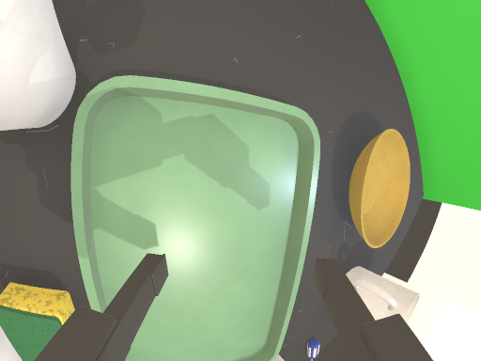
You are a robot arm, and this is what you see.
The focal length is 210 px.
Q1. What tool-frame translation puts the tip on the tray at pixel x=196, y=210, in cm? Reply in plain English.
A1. About 3.1 cm left, 2.5 cm up and 3.4 cm forward.

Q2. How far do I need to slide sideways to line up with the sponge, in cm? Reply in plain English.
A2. My estimate is 13.1 cm left.

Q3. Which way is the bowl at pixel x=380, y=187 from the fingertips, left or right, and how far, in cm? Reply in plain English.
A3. Just about 19.1 cm right.

